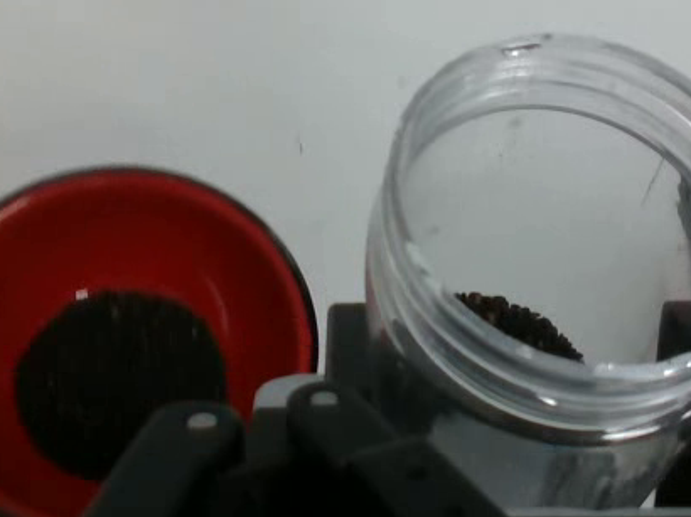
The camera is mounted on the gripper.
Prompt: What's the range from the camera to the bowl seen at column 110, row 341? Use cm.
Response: about 44.8 centimetres

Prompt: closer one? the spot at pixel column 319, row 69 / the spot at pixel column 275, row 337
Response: the spot at pixel column 275, row 337

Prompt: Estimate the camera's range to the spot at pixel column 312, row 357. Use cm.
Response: about 40.7 centimetres

